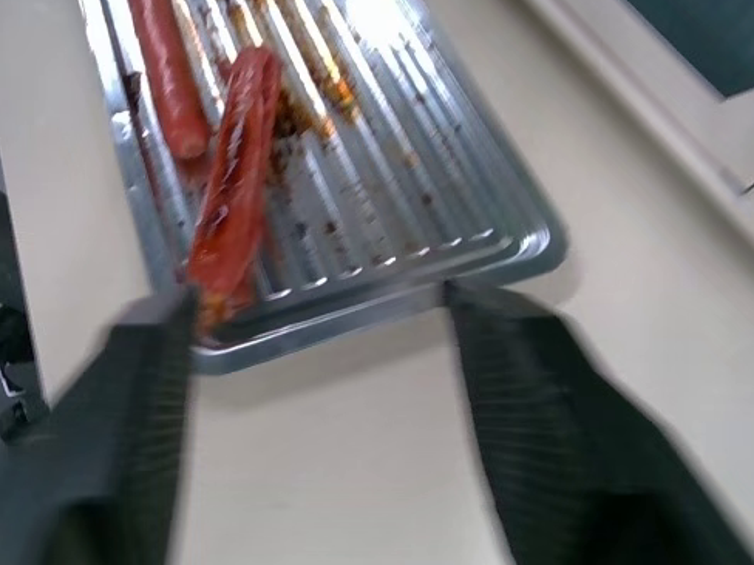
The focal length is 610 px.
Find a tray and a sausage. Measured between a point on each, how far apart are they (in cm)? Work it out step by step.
Tray: pixel (400, 193), depth ≈ 25.7 cm
Sausage: pixel (184, 124), depth ≈ 24.9 cm
Difference in the image plane ≈ 9.4 cm
Depth difference = 25.7 - 24.9 = 0.8 cm
Total distance = √(difference in the image plane² + depth difference²) = √(9.4² + 0.8²) = 9.4 cm
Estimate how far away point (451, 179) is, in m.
0.261
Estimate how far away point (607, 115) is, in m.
0.292
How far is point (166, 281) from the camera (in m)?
0.215
